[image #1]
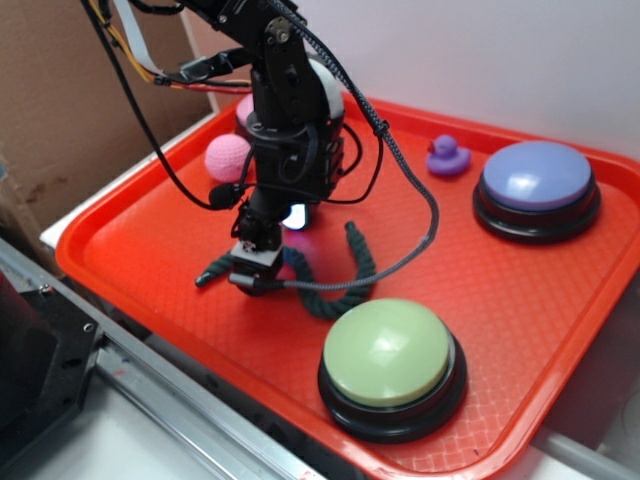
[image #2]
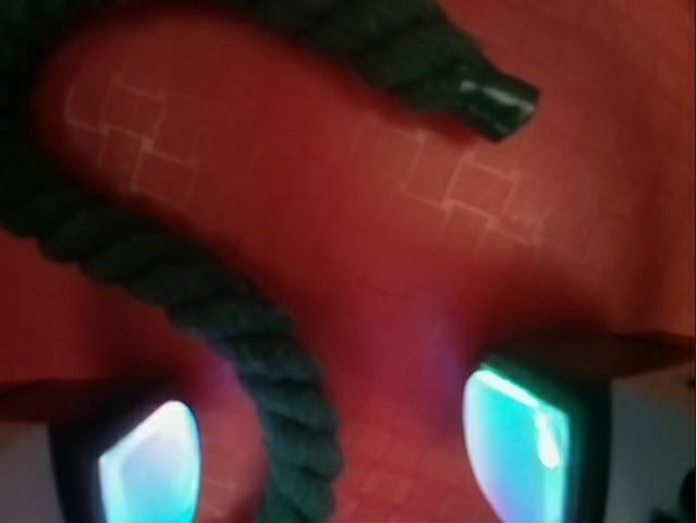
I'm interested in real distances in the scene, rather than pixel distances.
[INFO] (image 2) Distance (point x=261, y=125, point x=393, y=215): 3 centimeters
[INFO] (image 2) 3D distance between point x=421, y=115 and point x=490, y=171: 2 centimeters
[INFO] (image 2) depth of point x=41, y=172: 7 centimeters
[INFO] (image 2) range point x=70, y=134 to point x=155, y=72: 2 centimeters
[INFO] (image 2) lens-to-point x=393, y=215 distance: 8 centimeters
